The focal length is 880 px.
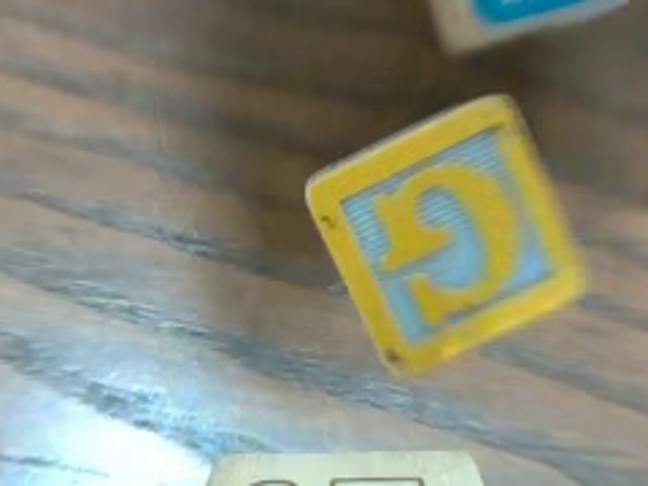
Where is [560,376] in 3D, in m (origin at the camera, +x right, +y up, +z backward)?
(0.042, -0.024, -0.153)

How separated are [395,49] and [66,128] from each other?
5.6 centimetres

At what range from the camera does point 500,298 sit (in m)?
0.120

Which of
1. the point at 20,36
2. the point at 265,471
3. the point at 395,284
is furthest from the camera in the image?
the point at 20,36

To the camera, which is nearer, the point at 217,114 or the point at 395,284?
the point at 395,284

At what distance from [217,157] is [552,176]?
0.057 metres

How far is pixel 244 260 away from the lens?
0.150m

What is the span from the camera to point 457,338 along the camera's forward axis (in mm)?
121

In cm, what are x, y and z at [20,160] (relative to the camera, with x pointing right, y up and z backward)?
(-5.1, 1.4, -14.8)

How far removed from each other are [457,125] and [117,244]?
0.209 ft

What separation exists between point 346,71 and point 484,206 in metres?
0.041

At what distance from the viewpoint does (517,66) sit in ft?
0.483

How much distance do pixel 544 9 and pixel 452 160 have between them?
23 millimetres

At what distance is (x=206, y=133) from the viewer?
0.485ft

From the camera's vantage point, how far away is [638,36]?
0.481 ft

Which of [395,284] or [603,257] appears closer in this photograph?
[395,284]

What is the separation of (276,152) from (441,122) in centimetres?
3.9

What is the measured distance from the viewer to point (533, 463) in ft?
0.506

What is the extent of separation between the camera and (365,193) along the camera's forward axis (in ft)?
0.389

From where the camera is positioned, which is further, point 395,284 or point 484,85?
point 484,85

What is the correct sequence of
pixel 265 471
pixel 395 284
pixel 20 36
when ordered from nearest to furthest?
1. pixel 265 471
2. pixel 395 284
3. pixel 20 36

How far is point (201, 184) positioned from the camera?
5.85 inches

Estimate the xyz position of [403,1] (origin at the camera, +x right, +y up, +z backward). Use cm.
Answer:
(1.3, 3.9, -14.6)
